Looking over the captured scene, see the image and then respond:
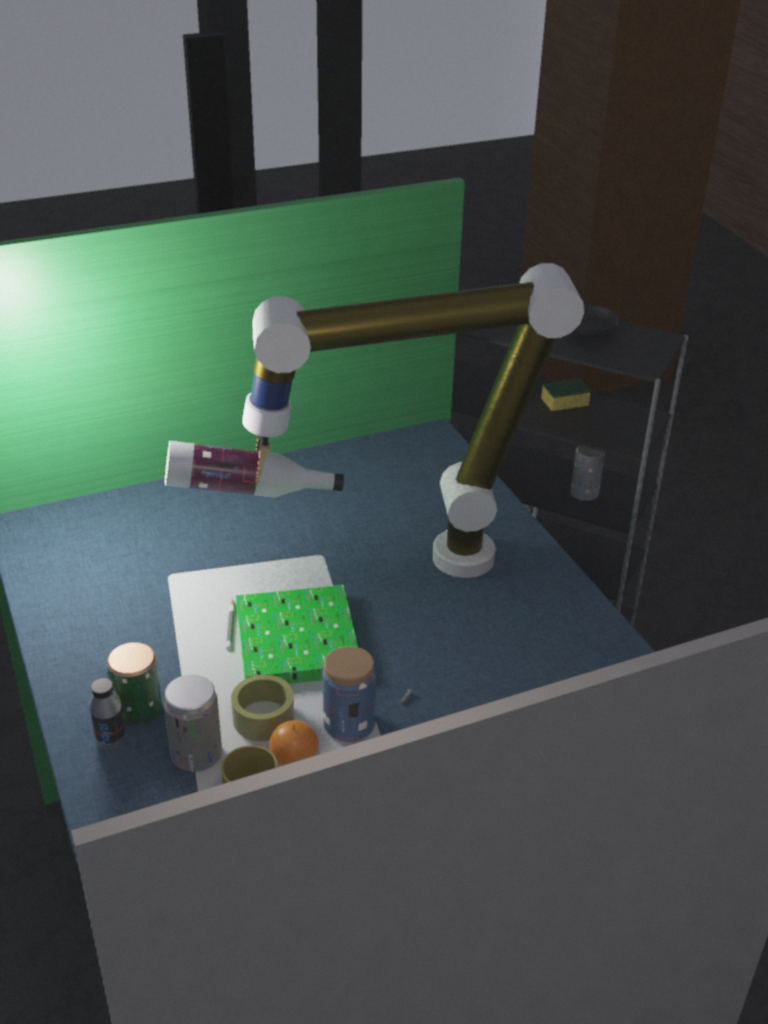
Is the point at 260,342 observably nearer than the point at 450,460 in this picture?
Yes

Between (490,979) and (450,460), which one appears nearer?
(490,979)

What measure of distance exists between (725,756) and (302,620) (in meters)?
0.756

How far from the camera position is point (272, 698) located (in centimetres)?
186.6

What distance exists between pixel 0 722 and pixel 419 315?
67.78 inches

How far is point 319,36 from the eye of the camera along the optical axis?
164.03 inches

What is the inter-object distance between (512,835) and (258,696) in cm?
57.2

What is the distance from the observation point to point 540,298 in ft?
5.996

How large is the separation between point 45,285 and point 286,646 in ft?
2.500

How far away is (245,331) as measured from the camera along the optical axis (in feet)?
7.434

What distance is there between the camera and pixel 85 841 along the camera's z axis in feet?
3.735

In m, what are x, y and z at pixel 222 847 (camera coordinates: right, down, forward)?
(-0.168, 0.348, 1.222)

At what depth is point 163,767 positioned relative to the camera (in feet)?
5.765

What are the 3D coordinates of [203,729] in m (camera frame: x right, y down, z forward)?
(-0.261, 0.314, 1.700)

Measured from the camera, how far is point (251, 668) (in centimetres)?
189.3

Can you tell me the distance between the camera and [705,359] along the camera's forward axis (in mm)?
4566

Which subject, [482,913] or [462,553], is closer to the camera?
[482,913]

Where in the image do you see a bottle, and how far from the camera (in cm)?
[241,471], 197.3 cm
